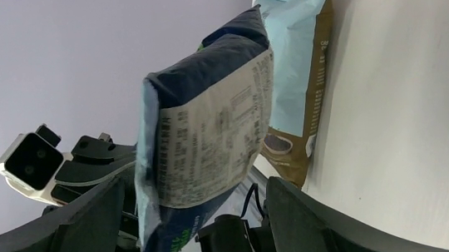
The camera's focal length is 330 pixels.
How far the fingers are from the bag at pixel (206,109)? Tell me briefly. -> From the end effector fingertips to the bag at pixel (206,109) it is 1.4in.
